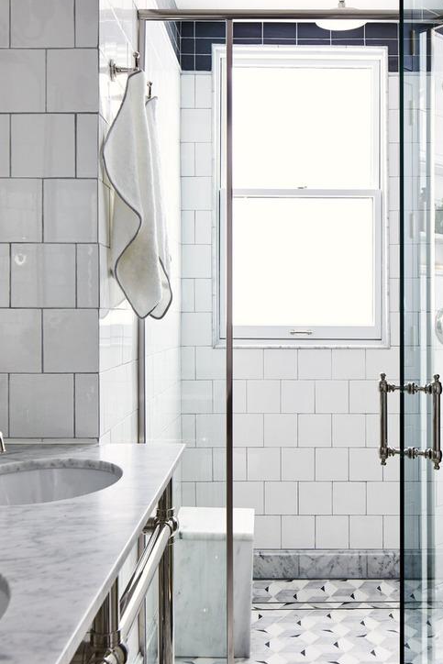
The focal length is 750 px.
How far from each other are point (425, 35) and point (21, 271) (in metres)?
1.26

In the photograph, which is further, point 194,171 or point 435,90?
point 194,171

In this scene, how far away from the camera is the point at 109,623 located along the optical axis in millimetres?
1072

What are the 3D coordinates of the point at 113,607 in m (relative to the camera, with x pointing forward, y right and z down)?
(1.08, -0.15, 0.39)

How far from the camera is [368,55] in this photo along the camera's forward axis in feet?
11.9

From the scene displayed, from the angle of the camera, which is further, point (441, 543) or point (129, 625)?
point (441, 543)

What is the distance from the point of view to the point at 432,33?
2.10 metres

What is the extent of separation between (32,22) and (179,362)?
3.76 ft

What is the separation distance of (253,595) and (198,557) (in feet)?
3.40

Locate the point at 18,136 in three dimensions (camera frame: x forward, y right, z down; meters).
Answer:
(1.99, -0.53, -0.51)

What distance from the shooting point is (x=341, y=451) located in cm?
364

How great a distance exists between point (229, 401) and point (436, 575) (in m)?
0.86

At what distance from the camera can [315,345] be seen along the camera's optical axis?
145 inches

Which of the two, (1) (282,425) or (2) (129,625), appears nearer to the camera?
(2) (129,625)

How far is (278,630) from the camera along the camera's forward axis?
305cm

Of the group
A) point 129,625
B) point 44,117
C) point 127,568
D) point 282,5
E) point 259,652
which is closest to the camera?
point 129,625

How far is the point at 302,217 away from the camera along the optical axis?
12.2 feet

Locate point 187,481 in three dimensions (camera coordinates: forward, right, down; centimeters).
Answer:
(256, -11, 51)

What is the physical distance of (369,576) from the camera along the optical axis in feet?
12.0

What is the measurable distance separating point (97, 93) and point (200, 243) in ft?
2.40

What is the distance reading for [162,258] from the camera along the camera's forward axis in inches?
85.0

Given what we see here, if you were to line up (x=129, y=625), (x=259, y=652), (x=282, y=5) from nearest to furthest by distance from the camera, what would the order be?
(x=129, y=625) < (x=259, y=652) < (x=282, y=5)

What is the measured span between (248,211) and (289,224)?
0.71 feet
